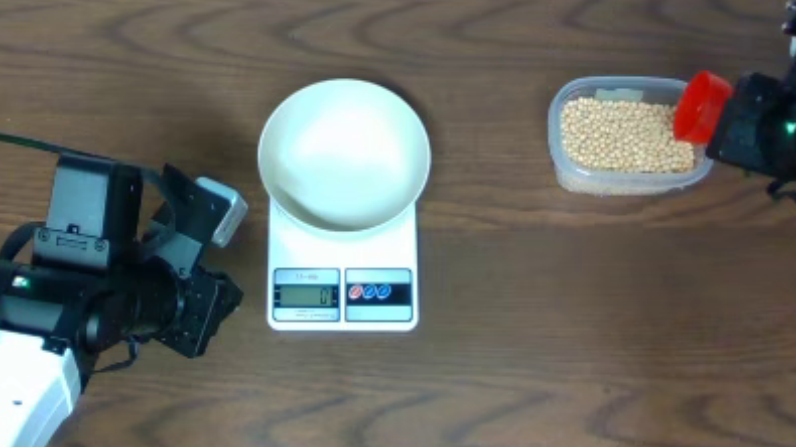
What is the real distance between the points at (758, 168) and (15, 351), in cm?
54.5
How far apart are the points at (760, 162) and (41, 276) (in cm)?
52.3
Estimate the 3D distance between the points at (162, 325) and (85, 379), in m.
0.128
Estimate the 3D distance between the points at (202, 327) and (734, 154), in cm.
41.5
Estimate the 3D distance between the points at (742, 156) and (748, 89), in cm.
4.8
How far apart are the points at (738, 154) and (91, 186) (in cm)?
46.9
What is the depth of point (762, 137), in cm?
67.2
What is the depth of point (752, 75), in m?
0.667
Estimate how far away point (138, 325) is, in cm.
65.6
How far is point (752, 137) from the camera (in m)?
0.678
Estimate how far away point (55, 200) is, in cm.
58.9
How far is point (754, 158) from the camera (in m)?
0.682
